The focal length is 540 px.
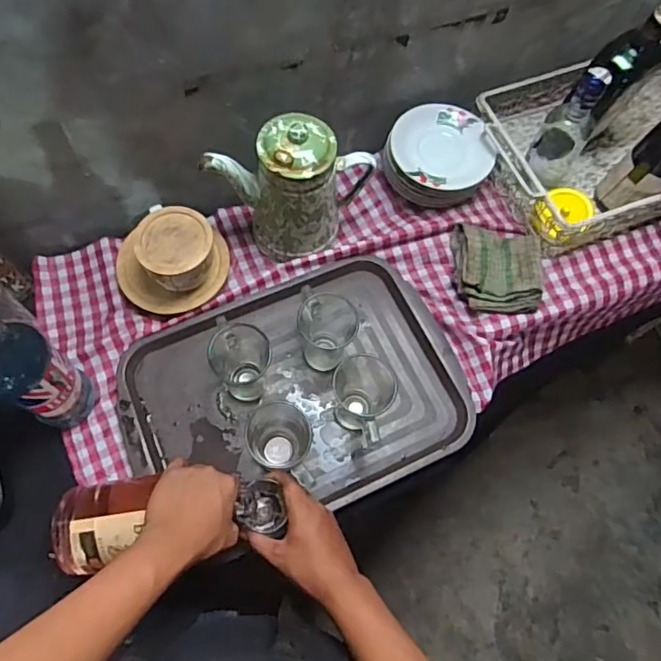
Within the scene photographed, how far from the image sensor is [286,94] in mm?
689

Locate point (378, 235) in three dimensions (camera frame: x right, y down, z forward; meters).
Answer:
(0.070, -0.145, 0.818)

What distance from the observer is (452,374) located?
754 mm

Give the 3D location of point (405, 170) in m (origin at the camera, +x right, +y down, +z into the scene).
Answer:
(0.104, -0.227, 0.766)

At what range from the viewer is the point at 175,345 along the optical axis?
73.9cm

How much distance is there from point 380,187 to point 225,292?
30.0 cm

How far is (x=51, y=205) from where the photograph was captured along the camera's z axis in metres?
0.69

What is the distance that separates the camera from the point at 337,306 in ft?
2.47

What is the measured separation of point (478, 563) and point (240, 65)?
1258mm

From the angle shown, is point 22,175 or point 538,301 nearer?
point 22,175

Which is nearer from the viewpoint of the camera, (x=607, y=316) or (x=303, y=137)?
(x=303, y=137)

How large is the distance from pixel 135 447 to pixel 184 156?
1.285ft

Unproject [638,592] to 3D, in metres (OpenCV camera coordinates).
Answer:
(0.756, 0.643, 1.424)

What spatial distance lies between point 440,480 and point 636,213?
831 millimetres

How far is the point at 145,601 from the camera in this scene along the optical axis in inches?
17.88

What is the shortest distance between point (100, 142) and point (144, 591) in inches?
19.75

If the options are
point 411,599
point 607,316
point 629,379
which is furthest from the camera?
point 629,379

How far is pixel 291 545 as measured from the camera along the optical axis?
575 mm

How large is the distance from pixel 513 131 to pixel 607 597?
3.847 feet

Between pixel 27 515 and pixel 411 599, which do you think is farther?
pixel 411 599

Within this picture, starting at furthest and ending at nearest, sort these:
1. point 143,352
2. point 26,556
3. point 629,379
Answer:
1. point 629,379
2. point 143,352
3. point 26,556

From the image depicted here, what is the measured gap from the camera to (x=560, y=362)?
4.768 ft

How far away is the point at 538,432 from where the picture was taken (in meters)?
1.46
